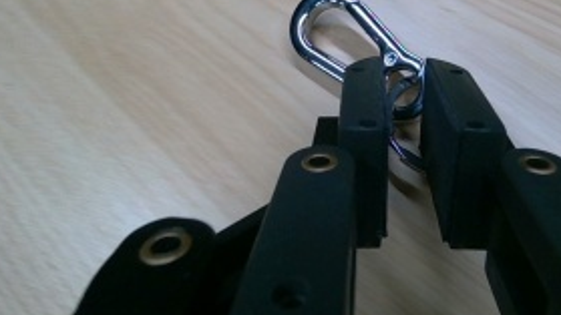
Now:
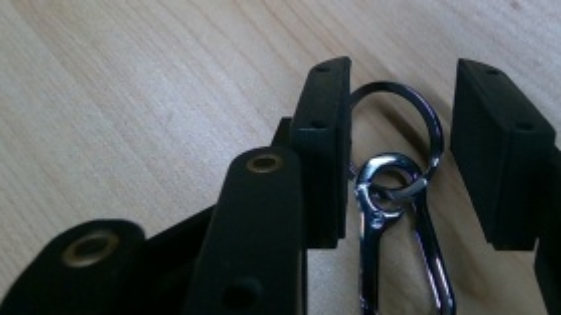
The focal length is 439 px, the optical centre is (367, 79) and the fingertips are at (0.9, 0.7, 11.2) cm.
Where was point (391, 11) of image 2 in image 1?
[468, 38]
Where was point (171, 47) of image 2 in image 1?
[244, 85]
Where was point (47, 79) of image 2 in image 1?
[106, 128]
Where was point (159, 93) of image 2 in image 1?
[233, 131]
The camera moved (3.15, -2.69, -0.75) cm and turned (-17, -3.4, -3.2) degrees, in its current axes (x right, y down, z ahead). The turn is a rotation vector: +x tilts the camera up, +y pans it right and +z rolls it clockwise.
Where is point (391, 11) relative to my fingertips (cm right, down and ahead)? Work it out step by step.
Same point in image 1: (468, 38)
Lens distortion: small
With the camera's turn undone = (468, 38) rotated by (17, 3.4, 3.2) degrees = (511, -96)
Parallax in x = 511 - 391 = 120 px
Pixels from centre = 511 - 367 = 144 px
Depth = (focal length * move right - pixels from centre * move ahead) / parallax = (439 * 3.15 - 144 * (-0.75)) / 120 = (1382.85 - (-108)) / 120 = 1490.85 / 120 = 12.4 cm
Right of the camera = (x - centre x) * depth / focal length = (391 - 367) * 12.4 / 439 = 0.7 cm
Down from the camera = (y - centre y) * depth / focal length = (11 - 79) * 12.4 / 439 = -1.9 cm
Offset = (right, down, depth) - fingertips = (0.7, -1.9, 12.4) - (0.9, 0.7, 11.2) = (-0.2, -2.6, 1.2) cm
Between the fingers? no
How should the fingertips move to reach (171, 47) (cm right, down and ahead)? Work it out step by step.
Same point in image 1: (244, 85)
Lens distortion: small
With the camera's turn undone = (244, 85) rotated by (17, 3.4, 3.2) degrees = (271, -54)
Parallax in y = -54 - 47 = -101 px
Pixels from centre = -54 - 79 = -133 px
Depth = (focal length * move down - pixels from centre * move ahead) / parallax = (439 * (-2.69) - (-133) * (-0.75)) / (-101) = (-1180.91 - 99.75) / (-101) = -1280.66 / (-101) = 12.7 cm
Right of the camera = (x - centre x) * depth / focal length = (171 - 367) * 12.7 / 439 = -5.7 cm
Down from the camera = (y - centre y) * depth / focal length = (47 - 79) * 12.7 / 439 = -0.9 cm
Offset = (right, down, depth) - fingertips = (-5.7, -0.9, 12.7) - (0.9, 0.7, 11.2) = (-6.6, -1.6, 1.5) cm
Between the fingers? no
